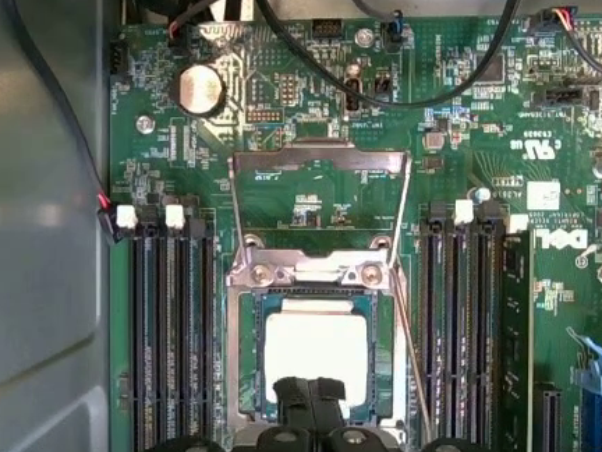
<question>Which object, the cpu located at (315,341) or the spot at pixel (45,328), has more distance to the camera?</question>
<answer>The cpu located at (315,341).</answer>
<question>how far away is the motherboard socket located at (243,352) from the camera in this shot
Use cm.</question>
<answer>Approx. 23.6 cm.</answer>
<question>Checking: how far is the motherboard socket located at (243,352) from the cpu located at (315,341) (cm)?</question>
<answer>Approx. 3.3 cm.</answer>
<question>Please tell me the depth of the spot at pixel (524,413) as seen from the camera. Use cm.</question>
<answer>Approx. 20.9 cm.</answer>
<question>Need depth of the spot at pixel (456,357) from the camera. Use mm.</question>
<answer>Approx. 234 mm.</answer>
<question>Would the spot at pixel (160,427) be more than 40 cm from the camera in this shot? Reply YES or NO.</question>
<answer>NO.</answer>
